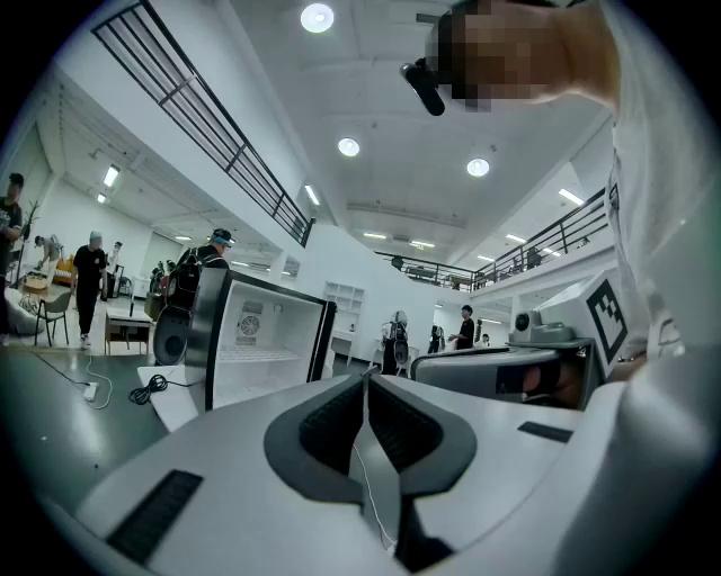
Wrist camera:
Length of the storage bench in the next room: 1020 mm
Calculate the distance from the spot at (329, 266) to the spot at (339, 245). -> Around 0.7 m.
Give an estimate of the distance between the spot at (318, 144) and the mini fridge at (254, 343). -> Straight line: 4.8 m.
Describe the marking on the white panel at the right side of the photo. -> It has a black square marker with a white pattern inside it.
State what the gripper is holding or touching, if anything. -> The gripper isn't holding anything.
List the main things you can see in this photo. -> In view are a gripper, an open box-like appliance with a white interior, several people, a chair, tables, railings, a coiled black cable and ceiling lights.
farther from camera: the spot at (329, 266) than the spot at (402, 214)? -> no
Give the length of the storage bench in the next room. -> The storage bench in the next room is 1020 mm long.
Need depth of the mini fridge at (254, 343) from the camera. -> 0.6 m or so.
